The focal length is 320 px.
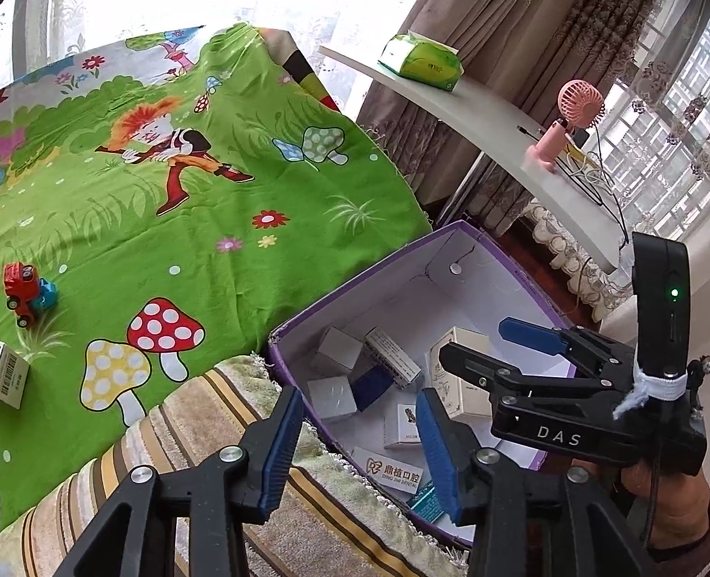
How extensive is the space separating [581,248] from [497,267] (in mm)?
1295

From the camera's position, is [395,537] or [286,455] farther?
[395,537]

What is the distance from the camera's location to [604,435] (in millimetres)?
89

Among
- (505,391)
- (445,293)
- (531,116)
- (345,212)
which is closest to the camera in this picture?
(505,391)

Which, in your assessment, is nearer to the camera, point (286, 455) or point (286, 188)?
point (286, 455)

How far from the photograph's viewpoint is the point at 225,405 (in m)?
0.15

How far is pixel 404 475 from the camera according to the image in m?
0.28

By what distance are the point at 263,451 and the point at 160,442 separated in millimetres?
86

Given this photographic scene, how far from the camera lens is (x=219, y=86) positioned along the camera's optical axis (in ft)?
1.11

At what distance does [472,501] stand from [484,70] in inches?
47.28

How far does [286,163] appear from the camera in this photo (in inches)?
12.81

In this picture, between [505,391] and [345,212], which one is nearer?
[505,391]

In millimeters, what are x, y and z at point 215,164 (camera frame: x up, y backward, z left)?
(151, -331, 166)

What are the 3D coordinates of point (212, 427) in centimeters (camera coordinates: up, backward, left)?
(-6.8, -13.5, 7.1)

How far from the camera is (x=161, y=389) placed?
0.18m

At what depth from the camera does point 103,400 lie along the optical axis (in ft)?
0.52

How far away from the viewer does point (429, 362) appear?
0.34 m

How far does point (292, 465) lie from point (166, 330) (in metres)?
0.14

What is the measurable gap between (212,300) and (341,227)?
14.5 cm

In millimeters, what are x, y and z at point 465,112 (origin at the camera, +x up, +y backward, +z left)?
(303, -455, -185)

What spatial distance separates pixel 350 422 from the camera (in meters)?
0.30

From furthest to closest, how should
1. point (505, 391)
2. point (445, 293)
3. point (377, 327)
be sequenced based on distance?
1. point (445, 293)
2. point (377, 327)
3. point (505, 391)

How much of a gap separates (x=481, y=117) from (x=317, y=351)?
499 mm
